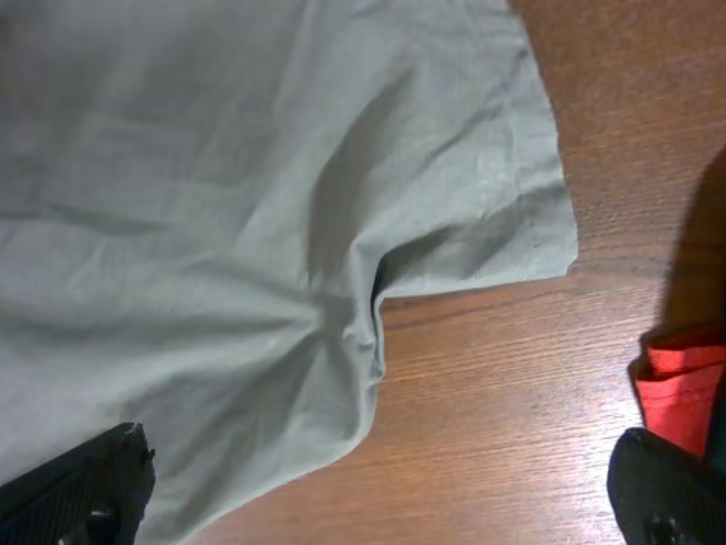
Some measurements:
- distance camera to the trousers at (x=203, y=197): 25 centimeters
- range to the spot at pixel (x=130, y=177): 26 centimeters
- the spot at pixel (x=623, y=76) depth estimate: 22 centimeters
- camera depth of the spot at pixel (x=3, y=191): 27 centimeters
